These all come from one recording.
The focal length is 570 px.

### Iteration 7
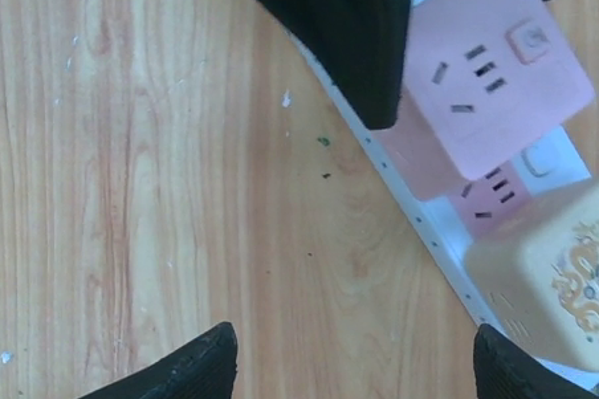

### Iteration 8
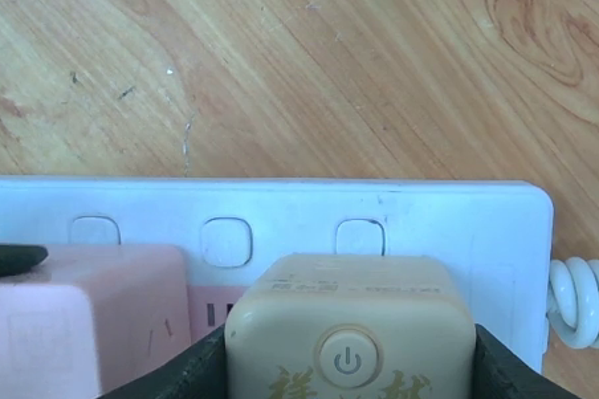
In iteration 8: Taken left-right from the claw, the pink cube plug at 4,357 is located 74 mm to the left.
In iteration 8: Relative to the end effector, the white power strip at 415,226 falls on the right.
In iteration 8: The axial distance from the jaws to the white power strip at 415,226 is 40 mm.
